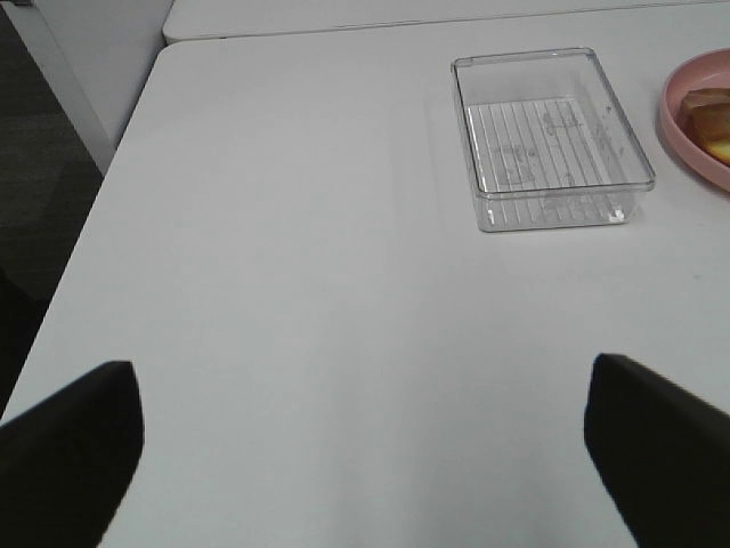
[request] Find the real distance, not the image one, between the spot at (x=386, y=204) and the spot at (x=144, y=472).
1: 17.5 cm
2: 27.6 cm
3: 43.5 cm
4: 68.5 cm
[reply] 2: 27.6 cm
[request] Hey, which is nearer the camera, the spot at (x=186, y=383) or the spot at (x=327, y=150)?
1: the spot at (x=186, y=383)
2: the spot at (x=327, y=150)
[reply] 1: the spot at (x=186, y=383)
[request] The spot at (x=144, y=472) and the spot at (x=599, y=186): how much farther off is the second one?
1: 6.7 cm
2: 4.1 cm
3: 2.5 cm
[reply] 1: 6.7 cm
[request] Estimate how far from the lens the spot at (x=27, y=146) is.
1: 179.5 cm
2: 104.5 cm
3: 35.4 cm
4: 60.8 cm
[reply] 1: 179.5 cm
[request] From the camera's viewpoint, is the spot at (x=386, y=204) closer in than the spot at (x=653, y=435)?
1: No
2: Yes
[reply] 1: No
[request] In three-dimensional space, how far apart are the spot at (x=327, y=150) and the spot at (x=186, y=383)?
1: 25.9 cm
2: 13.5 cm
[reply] 1: 25.9 cm
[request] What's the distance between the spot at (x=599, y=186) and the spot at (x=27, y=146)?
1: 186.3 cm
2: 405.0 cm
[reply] 1: 186.3 cm
